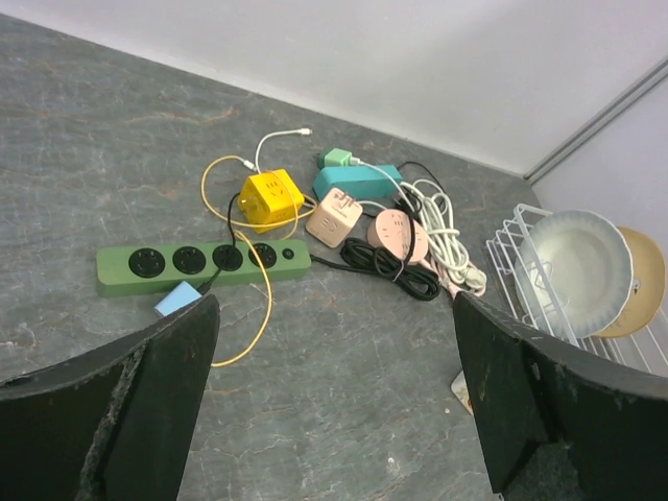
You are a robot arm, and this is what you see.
Query: How wide must the gripper open to fit around the yellow plug in centimeters? Answer in a sentence.
Result: It measures about 8.7 centimeters.
Query: What's the range from the camera to the yellow plug in centimeters? Answer in a sentence.
Result: I'd say 52.9 centimeters.
Query: Taking depth into account, what's the distance between the yellow plug @ (x=265, y=200) and the green power strip @ (x=157, y=265) in centimeters? Answer in a sentence.
Result: I'd say 15.5 centimeters.
